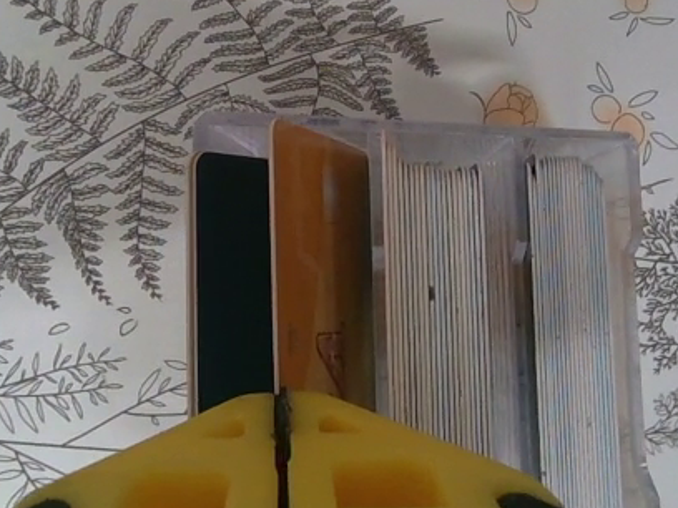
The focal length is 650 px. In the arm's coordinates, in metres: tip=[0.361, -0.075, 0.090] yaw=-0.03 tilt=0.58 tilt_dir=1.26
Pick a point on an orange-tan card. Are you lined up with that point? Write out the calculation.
Orange-tan card: at (306, 268)
Where the gripper would land: (224, 350)
Gap right in the image ≈ 0.007 m
Gap up in the image ≈ 0.022 m
Image right, in the arm's axes = (cos(yaw), sin(yaw)) = (cos(-0.03), sin(-0.03)) = (1.000, -0.030)
Image up, in the arm's axes = (-sin(yaw), cos(yaw)) = (0.030, 1.000)
Move = gap right * image right + gap up * image up = 0.007 * (1.000, -0.030) + 0.022 * (0.030, 1.000) = (0.008, 0.022) m
New position = tip + move = (0.361, -0.075) + (0.008, 0.022) = (0.369, -0.053) m
Distance to move = sqrt(0.008^2 + 0.022^2) = 0.023 m
Lined up (within 0.02 m)? 0.023 >= 0.02, so no
